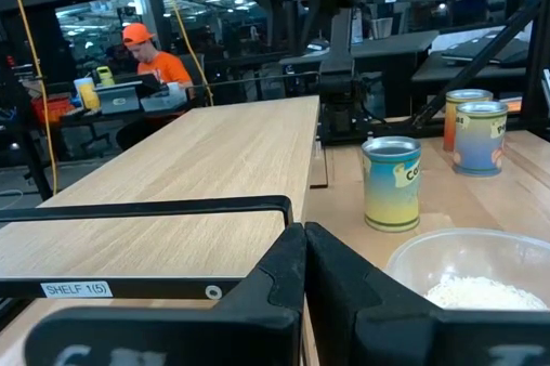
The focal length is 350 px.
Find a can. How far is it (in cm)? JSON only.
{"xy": [393, 151], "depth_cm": 40.1}
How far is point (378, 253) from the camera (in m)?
0.39
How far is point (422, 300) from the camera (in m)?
0.06
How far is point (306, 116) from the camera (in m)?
0.40
